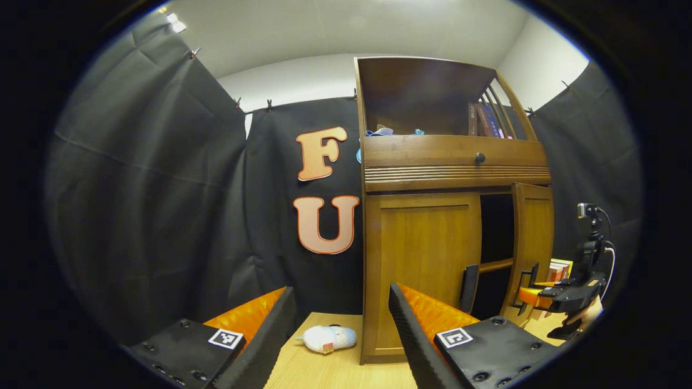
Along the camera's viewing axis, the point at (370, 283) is 40.1 centimetres out.
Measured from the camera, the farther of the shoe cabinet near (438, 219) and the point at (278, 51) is the point at (278, 51).
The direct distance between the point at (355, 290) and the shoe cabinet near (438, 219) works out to 71.8 centimetres.
